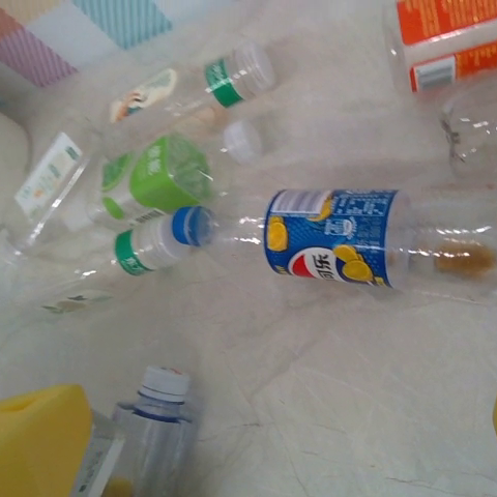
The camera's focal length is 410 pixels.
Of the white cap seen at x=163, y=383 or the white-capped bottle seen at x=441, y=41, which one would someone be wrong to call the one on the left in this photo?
The white-capped bottle.
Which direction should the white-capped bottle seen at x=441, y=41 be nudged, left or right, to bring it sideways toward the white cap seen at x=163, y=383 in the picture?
Left.
